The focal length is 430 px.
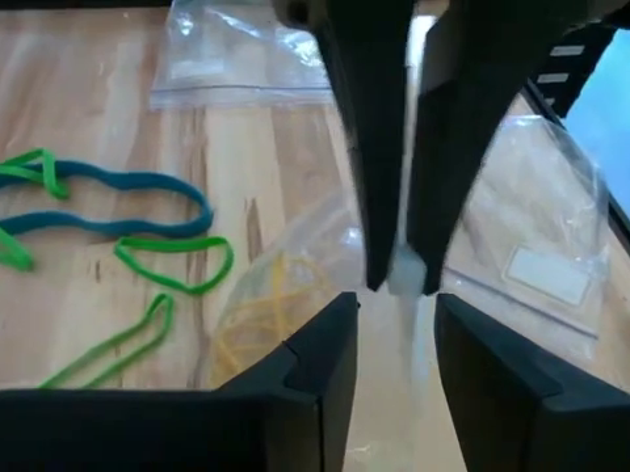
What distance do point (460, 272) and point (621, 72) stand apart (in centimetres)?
162.6

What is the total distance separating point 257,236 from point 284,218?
22 millimetres

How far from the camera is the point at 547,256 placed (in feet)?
0.887

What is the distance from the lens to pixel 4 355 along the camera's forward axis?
0.241 m

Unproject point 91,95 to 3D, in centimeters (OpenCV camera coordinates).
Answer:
(-18.5, -11.7, 37.2)

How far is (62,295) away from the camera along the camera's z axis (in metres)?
0.262

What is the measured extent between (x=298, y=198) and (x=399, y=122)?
214mm

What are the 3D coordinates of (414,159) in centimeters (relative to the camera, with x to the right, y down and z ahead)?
(2.3, -1.8, 9.8)

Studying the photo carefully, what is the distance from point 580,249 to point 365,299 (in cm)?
15.5

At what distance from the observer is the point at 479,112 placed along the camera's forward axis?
0.294 feet

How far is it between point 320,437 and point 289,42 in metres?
0.414

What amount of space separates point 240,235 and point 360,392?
12.7cm

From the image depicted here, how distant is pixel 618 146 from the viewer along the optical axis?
1.184 meters

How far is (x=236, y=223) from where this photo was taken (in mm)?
292

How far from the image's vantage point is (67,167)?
312mm

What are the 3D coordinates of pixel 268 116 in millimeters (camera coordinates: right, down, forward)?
(-37, -99, 357)

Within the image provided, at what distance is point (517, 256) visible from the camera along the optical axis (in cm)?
27.1

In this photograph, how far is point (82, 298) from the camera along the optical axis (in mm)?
261

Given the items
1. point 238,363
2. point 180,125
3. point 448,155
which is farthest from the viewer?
point 180,125

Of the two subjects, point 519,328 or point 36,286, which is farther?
point 36,286

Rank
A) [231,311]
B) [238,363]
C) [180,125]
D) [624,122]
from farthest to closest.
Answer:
[624,122]
[180,125]
[231,311]
[238,363]

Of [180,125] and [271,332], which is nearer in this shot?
[271,332]

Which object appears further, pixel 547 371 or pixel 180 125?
pixel 180 125
